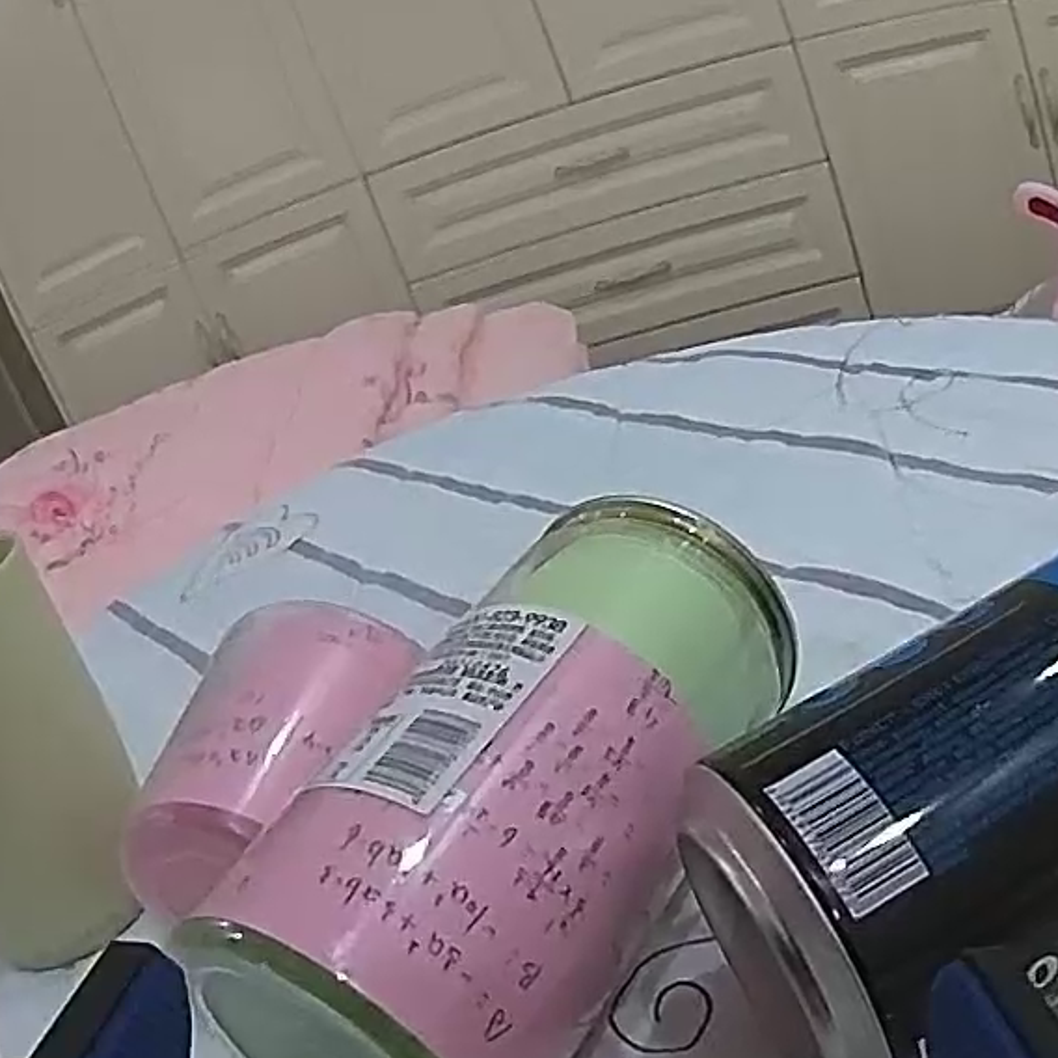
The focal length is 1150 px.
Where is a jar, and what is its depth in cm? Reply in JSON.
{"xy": [498, 822], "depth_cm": 18.2}
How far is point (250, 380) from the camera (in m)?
1.526
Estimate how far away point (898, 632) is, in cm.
28.2
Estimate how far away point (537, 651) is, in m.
0.208
